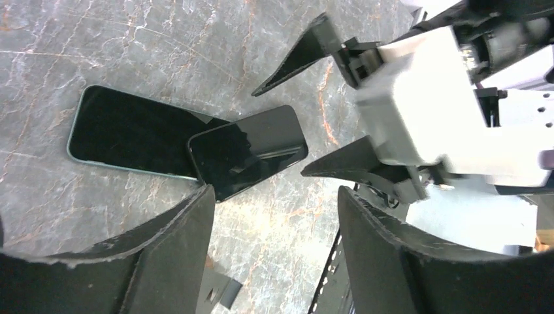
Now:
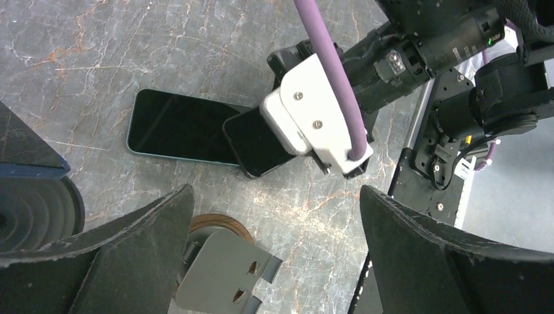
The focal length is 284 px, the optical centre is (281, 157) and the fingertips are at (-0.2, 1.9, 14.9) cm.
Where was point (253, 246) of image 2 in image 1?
[212, 269]
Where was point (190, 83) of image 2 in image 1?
[149, 84]
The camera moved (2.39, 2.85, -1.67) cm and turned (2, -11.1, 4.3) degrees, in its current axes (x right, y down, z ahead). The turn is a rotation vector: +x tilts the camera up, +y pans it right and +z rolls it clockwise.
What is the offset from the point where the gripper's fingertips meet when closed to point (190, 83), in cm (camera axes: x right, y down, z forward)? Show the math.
In image 1: (149, 84)
Lens distortion: small
Corrected for the turn = (149, 84) rotated by (-2, 11.1, -4.3) degrees = (208, 106)
Shift in y = 106 − 83 = 23 px
Pixels from centre = 106 − 157 = -51 px
Depth = (focal length × move down − pixels from centre × move ahead) / shift = (284 × 2.85 − (-51) × (-1.67)) / 23 = (809.4 − 85.17) / 23 = 724.23 / 23 = 31.5 cm
Right of the camera = (x − centre x) × depth / focal length = (190 − 281) × 31.5 / 284 = -10.1 cm
Down from the camera = (y − centre y) × depth / focal length = (83 − 157) × 31.5 / 284 = -8.2 cm
Offset = (right, down, depth) − fingertips = (-10.1, -8.2, 31.5) − (-0.2, 1.9, 14.9) = (-9.9, -10.1, 16.6) cm
Would the fingertips close on that exact spot? no
